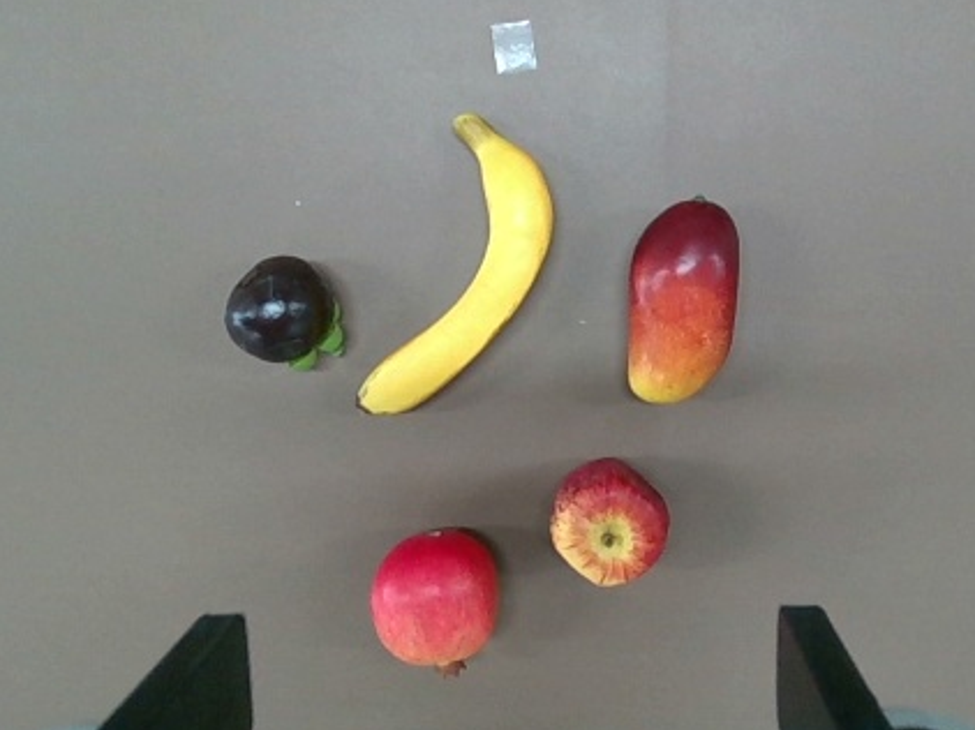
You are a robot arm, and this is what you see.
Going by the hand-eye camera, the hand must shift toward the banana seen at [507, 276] up.
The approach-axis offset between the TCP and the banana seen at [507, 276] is 363 mm.
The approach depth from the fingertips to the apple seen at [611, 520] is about 343 mm.
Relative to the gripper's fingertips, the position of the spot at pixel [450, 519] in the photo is higher.
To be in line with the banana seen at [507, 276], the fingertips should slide 30 mm to the left.
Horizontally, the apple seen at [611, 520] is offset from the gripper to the right.
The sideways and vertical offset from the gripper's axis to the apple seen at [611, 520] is 30 mm to the right and 100 mm down.
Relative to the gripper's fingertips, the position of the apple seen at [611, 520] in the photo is higher.
